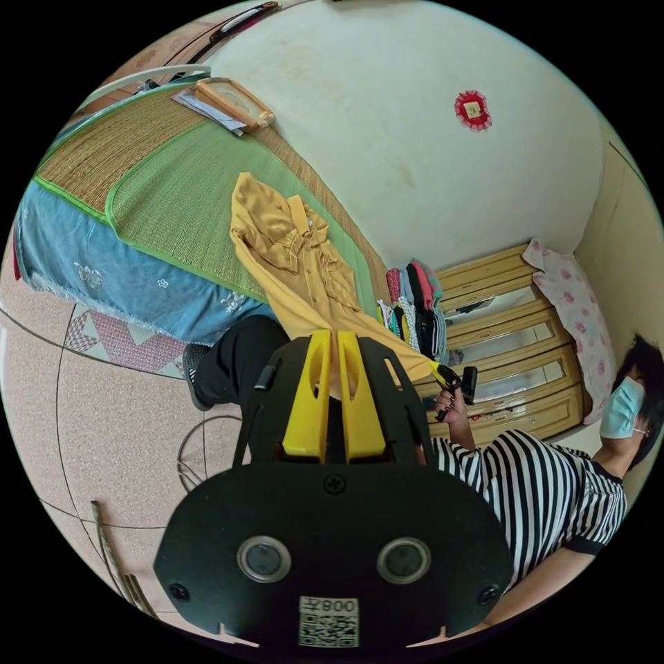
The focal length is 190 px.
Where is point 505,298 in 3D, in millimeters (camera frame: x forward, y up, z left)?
(1261, 342, -1484)

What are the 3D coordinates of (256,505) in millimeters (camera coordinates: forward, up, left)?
(40, -47, 22)

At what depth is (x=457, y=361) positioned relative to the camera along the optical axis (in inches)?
55.14

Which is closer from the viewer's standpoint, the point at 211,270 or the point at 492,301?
the point at 211,270

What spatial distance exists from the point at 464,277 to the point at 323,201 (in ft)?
4.635

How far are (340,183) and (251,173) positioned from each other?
0.681 m

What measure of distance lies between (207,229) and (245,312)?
0.184 meters

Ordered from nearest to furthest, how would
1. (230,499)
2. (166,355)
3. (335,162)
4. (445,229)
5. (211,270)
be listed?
(230,499), (211,270), (166,355), (335,162), (445,229)

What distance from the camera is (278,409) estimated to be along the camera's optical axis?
0.074 meters

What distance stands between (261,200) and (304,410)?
21.14 inches

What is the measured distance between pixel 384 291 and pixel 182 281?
1.219 m

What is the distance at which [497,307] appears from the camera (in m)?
1.294

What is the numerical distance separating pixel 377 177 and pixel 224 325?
1.103m

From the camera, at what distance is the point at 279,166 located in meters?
0.535

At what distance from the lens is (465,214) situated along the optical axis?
1041 mm

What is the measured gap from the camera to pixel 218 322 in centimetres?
37.9

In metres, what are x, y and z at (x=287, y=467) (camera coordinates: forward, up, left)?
(0.051, -0.039, 0.014)

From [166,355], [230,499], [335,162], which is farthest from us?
[335,162]

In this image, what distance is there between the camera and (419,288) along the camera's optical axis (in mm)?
1367

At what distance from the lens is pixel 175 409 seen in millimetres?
528

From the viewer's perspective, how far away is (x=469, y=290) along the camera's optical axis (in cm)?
142.4

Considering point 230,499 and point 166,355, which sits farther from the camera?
point 166,355

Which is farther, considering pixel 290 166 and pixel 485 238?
pixel 485 238
